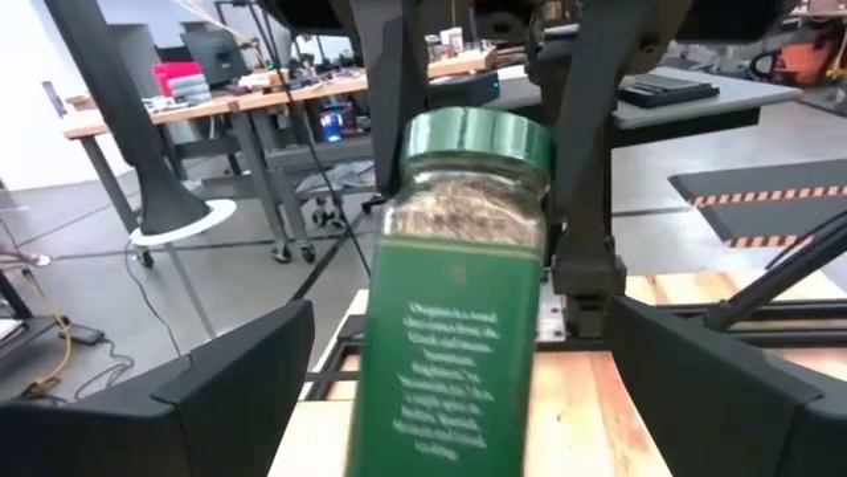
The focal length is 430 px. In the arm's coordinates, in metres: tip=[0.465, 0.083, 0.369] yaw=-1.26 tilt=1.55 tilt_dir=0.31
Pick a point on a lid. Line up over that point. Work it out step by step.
Lid: pixel (451, 130)
Where the gripper would land: (466, 318)
Error right in the image ≈ 0.005 m (measured parallel to the ground, though from here the point appears left of the landing spot)
Error up in the image ≈ 0.017 m
Image right, in the arm's axes = (cos(yaw), sin(yaw)) = (cos(-1.26), sin(-1.26)) = (0.306, -0.952)
Image up, in the arm's axes = (-sin(yaw), cos(yaw)) = (0.952, 0.306)
Move = error right × image right + error up × image up = 0.005 × (0.306, -0.952) + 0.017 × (0.952, 0.306) = (0.018, 0.000) m
New position = tip + move = (0.465, 0.083) + (0.018, 0.000) = (0.483, 0.083) m
Length of the move = √(0.018² + 0.000²) = 0.018 m
Lined up before the move (within 0.02 m)? 0.018 < 0.02, so yes
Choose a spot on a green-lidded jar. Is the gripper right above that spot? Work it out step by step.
Green-lidded jar: pixel (442, 395)
Where the gripper would land: (466, 318)
Error right in the image ≈ -0.008 m
Error up in the image ≈ -0.022 m
Image right, in the arm's axes = (cos(yaw), sin(yaw)) = (cos(-1.26), sin(-1.26)) = (0.306, -0.952)
Image up, in the arm's axes = (-sin(yaw), cos(yaw)) = (0.952, 0.306)
Move = error right × image right + error up × image up = -0.008 × (0.306, -0.952) + (-0.022) × (0.952, 0.306) = (-0.023, 0.001) m
New position = tip + move = (0.465, 0.083) + (-0.023, 0.001) = (0.442, 0.084) m
Length of the move = √((-0.023)² + 0.001²) = 0.023 m
Lined up (within 0.02 m)? 0.023 ≥ 0.02, so no
